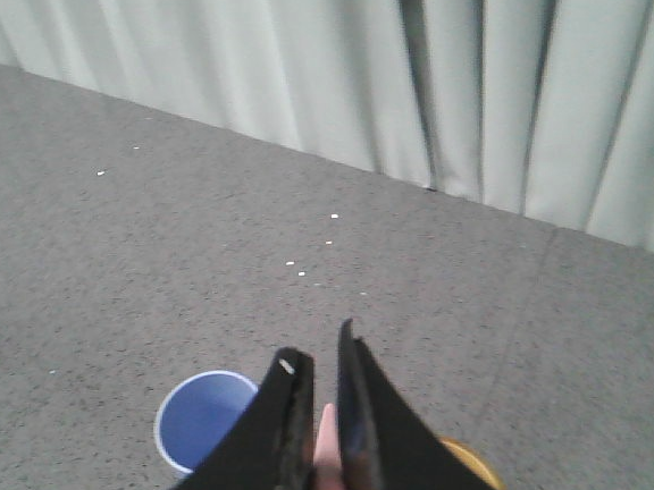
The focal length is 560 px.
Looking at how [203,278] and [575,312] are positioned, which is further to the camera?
[203,278]

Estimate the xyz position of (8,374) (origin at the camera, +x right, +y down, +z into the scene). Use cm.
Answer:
(-32.0, 13.0, 56.1)

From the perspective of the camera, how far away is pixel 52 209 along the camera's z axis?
744 millimetres

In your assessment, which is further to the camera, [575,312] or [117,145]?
[117,145]

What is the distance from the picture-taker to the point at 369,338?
57.2 cm

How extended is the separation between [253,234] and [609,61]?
41.7 cm

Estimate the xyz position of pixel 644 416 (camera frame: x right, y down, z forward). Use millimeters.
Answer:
(276, 150, 501)

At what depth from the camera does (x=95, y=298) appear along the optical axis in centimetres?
62.8

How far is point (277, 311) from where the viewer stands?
603 mm

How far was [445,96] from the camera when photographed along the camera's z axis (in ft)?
2.038

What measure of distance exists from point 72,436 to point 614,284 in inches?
22.14

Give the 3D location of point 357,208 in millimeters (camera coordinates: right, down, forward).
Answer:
(39, -47, 717)

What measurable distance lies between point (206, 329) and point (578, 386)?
1.200 feet

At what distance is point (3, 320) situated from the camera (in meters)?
0.611

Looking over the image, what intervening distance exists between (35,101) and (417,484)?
3.484ft

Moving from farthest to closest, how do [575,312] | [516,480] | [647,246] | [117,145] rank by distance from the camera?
1. [117,145]
2. [647,246]
3. [575,312]
4. [516,480]

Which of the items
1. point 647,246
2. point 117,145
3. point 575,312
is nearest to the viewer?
point 575,312

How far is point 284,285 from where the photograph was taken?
0.629 metres

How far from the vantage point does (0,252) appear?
689 millimetres

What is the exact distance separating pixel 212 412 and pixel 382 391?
37.7 cm

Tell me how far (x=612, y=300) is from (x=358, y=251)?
27.2 cm

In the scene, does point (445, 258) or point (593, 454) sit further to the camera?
point (445, 258)

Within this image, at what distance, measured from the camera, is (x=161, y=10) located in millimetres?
751
